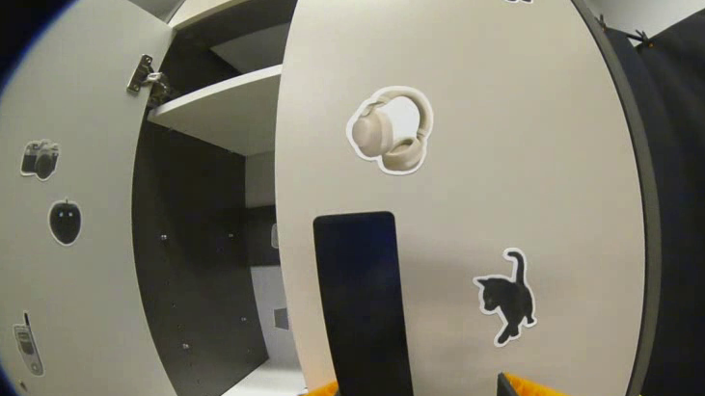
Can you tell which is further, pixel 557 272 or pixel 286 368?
pixel 286 368

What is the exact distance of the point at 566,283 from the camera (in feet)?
0.437

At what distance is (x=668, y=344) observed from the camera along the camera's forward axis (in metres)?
0.371

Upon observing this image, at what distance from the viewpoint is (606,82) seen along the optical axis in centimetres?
15.1

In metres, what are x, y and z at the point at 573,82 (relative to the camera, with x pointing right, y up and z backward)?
(0.136, 0.094, -0.152)

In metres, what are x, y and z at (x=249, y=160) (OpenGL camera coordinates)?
(-0.197, 0.084, -0.565)

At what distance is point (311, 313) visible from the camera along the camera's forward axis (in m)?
0.143

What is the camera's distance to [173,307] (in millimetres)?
336

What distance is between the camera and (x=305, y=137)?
0.161 m

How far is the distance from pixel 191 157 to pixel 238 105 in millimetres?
135

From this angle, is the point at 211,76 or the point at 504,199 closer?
the point at 504,199

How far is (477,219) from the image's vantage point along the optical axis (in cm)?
14.4

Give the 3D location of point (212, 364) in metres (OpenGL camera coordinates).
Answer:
(-0.228, -0.266, -0.372)

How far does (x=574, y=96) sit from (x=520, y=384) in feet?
0.633

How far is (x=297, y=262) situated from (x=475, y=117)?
12.7cm

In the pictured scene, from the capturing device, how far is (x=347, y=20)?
17.5cm

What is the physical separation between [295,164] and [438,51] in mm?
111

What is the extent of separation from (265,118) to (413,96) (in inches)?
11.66

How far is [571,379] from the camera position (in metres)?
0.121

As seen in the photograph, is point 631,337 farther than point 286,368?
No

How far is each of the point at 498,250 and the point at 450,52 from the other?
135mm
